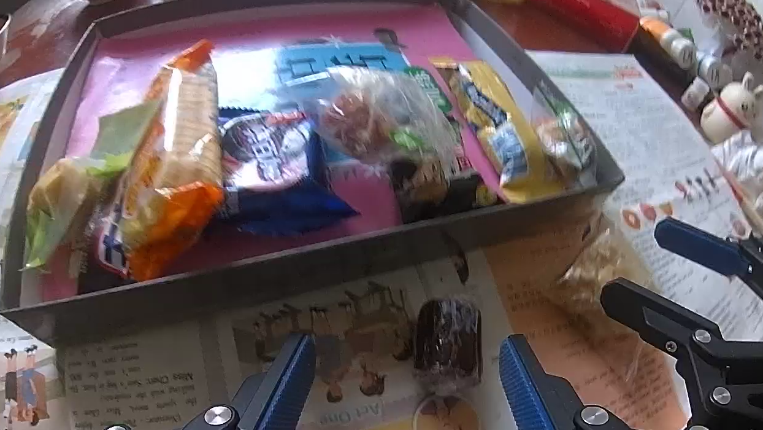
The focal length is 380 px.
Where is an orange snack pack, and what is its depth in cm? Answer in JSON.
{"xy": [174, 191], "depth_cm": 9.8}
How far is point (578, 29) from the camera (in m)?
0.422
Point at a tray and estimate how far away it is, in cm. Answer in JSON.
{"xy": [89, 316], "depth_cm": 9.7}
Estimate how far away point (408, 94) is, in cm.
13.4
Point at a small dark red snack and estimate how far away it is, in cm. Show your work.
Position in the image: (447, 327)
Opposite edges: (415, 348), (481, 344)
Apparent size = sqrt((481 - 415)^2 + (348 - 344)^2) = 66 px
Physical size: about 2.4 cm
Distance = focal length * physical size / apparent size = 380 * 2.4 / 66 = 13.8 cm
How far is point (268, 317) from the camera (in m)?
0.143
